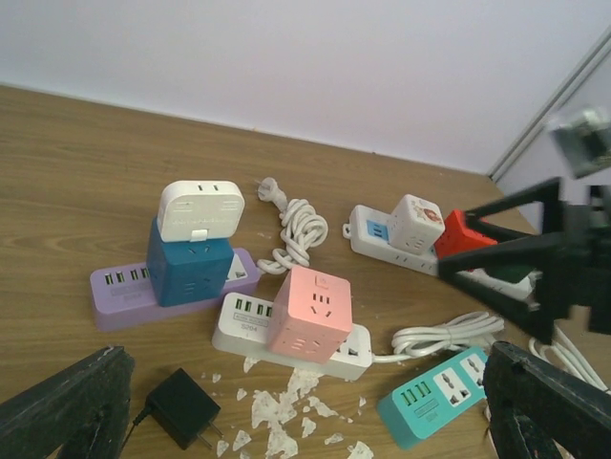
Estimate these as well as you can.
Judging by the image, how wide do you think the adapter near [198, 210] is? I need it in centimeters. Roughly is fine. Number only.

7

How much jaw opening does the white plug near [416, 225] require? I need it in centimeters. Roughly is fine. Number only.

7

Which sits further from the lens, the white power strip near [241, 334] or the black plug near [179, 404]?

white power strip

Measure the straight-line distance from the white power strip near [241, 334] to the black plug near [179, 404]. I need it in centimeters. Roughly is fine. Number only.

8

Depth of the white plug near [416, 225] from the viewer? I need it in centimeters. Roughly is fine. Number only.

49

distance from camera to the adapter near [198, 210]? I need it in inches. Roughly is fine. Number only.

12

